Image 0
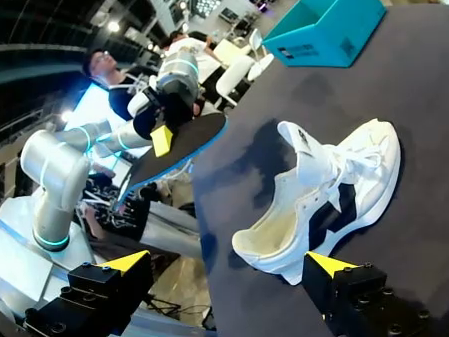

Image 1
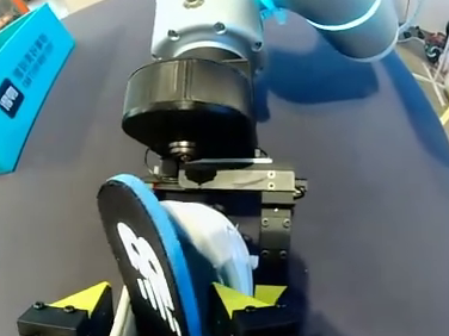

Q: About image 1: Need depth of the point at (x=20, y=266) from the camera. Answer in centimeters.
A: 21.5 centimetres.
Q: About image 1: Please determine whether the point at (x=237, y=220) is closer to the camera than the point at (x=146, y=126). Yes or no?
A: No.
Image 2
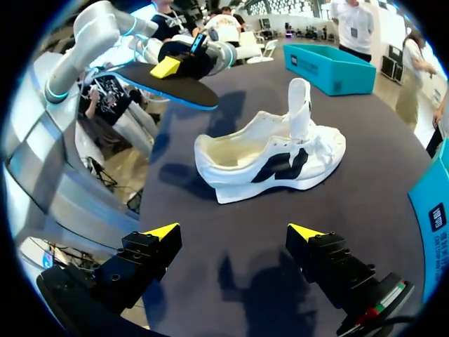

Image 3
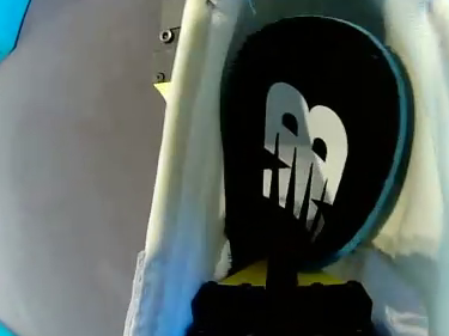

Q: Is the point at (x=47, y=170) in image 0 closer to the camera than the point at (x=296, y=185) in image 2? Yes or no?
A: No.
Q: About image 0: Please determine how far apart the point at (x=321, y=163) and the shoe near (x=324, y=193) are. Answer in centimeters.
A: 3.9 centimetres.
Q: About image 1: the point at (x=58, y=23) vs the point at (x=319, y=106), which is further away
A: The point at (x=58, y=23).
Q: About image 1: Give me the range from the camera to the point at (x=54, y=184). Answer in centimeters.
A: 27.1 centimetres.
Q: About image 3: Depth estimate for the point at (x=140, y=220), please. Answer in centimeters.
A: 15.4 centimetres.
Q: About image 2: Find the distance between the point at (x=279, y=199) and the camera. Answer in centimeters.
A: 25.3 centimetres.
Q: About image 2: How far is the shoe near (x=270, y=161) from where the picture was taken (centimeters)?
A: 20.3 centimetres.
